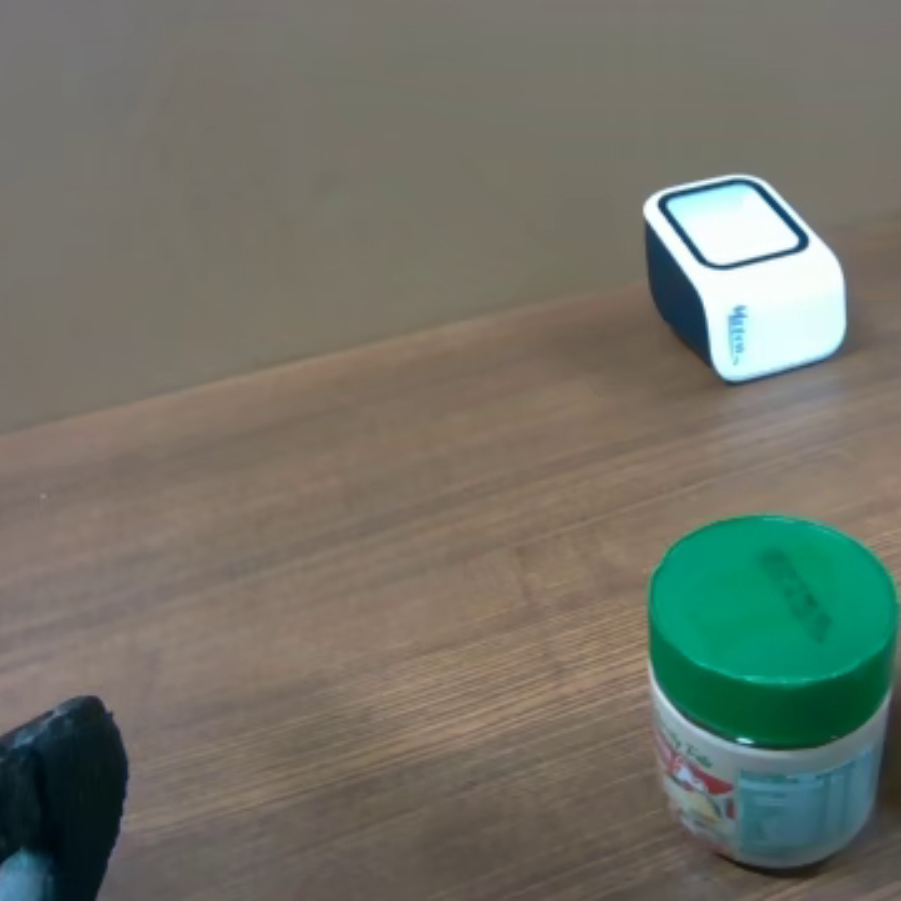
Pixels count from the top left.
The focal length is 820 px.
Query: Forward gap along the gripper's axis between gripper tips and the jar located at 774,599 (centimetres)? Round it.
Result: 10 centimetres
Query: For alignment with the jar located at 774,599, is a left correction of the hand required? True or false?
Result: False
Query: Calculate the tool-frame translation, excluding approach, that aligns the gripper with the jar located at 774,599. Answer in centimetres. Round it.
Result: 6 centimetres to the right and 6 centimetres down
